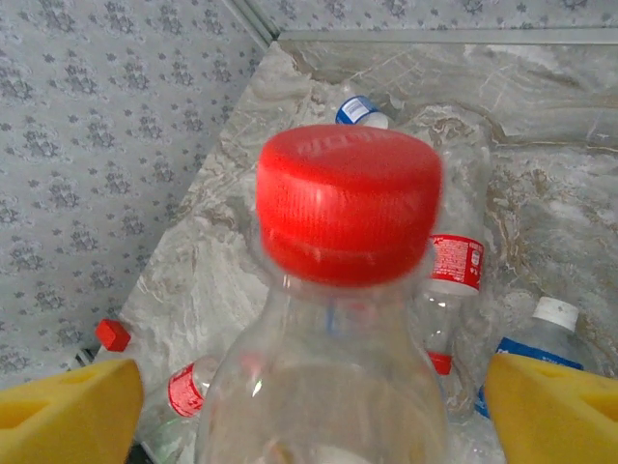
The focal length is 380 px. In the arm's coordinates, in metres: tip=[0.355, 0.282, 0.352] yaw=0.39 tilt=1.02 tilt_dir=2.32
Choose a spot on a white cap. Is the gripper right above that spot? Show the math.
White cap: pixel (552, 309)
Spot straight below the gripper: (494, 411)
Gap right in the picture ≈ 0.068 m
Gap up in the picture ≈ 0.074 m
Picture right, in the arm's axes = (cos(yaw), sin(yaw)) = (cos(0.39), sin(0.39)) = (0.925, 0.380)
Picture up, in the arm's axes = (-sin(yaw), cos(yaw)) = (-0.380, 0.925)
Move = gap right · picture right + gap up · picture up = 0.068 · (0.925, 0.380) + 0.074 · (-0.380, 0.925) = (0.035, 0.094) m
New position = tip + move = (0.355, 0.282) + (0.035, 0.094) = (0.390, 0.376) m
Length of the move = √(0.035² + 0.094²) = 0.100 m
Lined up (within 0.02 m)? 0.100 ≥ 0.02, so no
